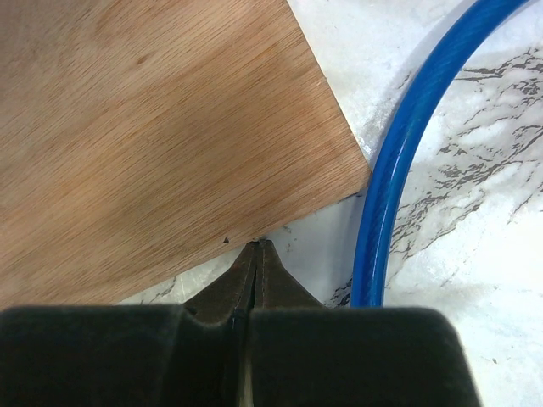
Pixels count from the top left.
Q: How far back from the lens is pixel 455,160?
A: Approximately 5.3 inches
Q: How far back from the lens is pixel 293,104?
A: Approximately 5.2 inches
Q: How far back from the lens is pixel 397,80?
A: Approximately 5.4 inches
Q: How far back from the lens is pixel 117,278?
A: Approximately 6.1 inches
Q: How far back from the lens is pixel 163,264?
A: Approximately 5.9 inches
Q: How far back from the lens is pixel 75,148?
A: Approximately 6.1 inches
